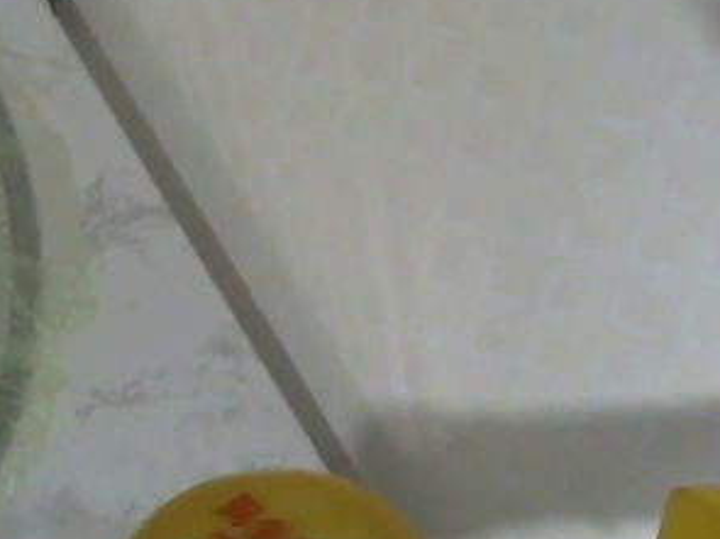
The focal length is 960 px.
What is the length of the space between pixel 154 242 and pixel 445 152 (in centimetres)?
23.9

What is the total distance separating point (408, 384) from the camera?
31.99 inches

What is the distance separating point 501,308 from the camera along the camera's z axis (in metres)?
0.761

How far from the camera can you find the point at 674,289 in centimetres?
70.2

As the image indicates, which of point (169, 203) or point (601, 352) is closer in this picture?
point (601, 352)

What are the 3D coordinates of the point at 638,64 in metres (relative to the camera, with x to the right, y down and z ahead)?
(0.193, -0.143, 0.676)

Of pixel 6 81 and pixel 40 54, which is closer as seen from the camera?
pixel 6 81

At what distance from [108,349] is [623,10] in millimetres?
427

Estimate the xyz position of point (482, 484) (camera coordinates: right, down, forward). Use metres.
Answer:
(0.099, 0.177, 0.806)

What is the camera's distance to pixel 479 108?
731 millimetres

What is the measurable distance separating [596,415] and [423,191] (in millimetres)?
218

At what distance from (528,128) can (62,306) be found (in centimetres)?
53.6

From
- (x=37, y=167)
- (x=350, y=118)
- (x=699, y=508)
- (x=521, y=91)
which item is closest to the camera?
(x=699, y=508)

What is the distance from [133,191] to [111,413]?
0.680ft

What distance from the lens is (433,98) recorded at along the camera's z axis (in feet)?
2.438

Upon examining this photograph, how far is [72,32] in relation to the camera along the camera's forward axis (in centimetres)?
83.5

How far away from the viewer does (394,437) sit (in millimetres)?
831

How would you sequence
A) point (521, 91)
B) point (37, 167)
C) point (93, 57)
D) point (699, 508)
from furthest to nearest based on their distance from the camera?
point (93, 57), point (521, 91), point (37, 167), point (699, 508)

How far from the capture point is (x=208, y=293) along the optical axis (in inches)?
30.39

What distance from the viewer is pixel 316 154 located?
797 mm

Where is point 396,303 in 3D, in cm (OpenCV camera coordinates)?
(2.9, 2.8, 79.9)

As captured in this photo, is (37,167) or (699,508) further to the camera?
(37,167)

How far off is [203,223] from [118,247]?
137mm
